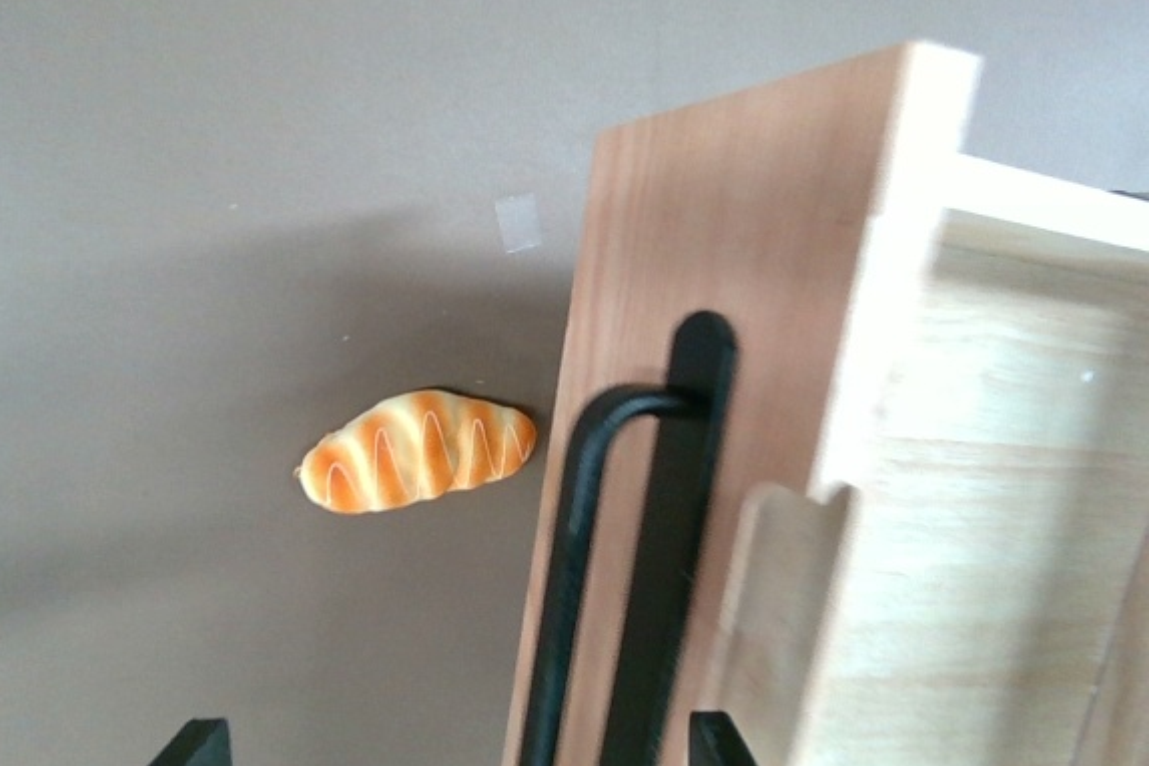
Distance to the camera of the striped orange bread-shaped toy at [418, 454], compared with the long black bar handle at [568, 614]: farther.
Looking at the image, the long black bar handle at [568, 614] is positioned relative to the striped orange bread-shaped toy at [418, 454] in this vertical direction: down.
